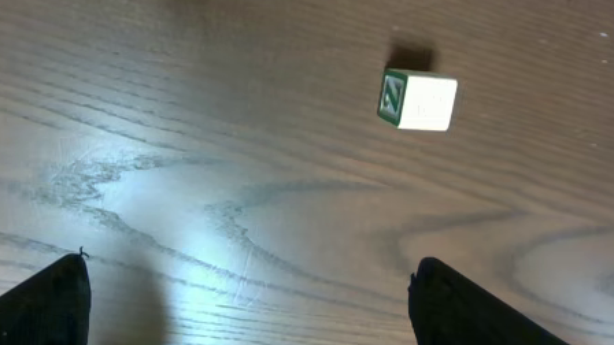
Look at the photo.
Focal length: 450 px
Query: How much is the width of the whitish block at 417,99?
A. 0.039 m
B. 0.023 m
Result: A.
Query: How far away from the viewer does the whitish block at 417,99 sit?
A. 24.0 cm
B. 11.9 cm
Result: A.
